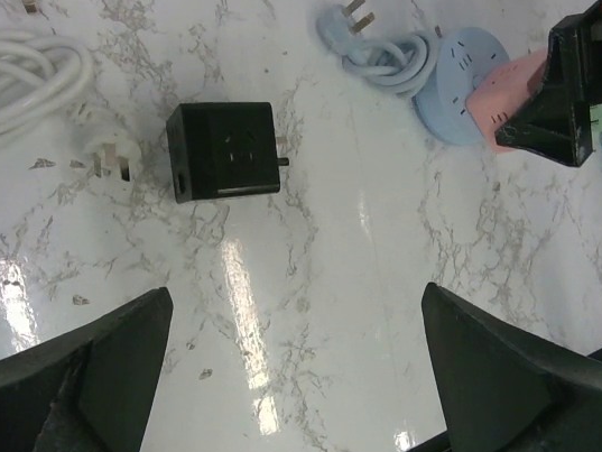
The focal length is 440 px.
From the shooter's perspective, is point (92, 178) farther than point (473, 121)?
No

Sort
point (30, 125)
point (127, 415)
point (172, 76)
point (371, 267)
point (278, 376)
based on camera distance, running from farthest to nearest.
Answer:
point (371, 267)
point (278, 376)
point (172, 76)
point (30, 125)
point (127, 415)

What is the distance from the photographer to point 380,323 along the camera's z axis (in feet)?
1.293

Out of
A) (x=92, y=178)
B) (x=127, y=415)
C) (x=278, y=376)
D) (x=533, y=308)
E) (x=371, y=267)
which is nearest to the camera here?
(x=127, y=415)

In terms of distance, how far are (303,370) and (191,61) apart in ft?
0.841

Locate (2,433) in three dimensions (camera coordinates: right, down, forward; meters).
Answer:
(-0.046, 0.032, 0.065)

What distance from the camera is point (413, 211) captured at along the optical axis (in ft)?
1.343

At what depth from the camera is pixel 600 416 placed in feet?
0.196

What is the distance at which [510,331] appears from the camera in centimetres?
10.1

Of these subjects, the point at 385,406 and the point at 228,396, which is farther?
the point at 385,406

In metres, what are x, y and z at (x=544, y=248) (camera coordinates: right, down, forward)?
(0.273, 0.025, 0.489)

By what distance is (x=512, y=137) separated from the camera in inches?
14.17

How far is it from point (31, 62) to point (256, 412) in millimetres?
289

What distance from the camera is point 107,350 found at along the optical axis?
0.100 meters

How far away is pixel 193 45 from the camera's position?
32.3 cm

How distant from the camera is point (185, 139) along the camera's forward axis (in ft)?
0.861

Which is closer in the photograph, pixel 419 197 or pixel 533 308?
pixel 419 197

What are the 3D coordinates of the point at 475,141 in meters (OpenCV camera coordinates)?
(0.164, -0.079, 0.414)

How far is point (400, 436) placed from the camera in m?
0.405

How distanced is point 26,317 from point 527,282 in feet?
1.542

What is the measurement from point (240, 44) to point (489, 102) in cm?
21.0

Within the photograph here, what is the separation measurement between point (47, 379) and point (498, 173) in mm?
462

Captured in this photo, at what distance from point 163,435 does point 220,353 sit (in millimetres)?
70
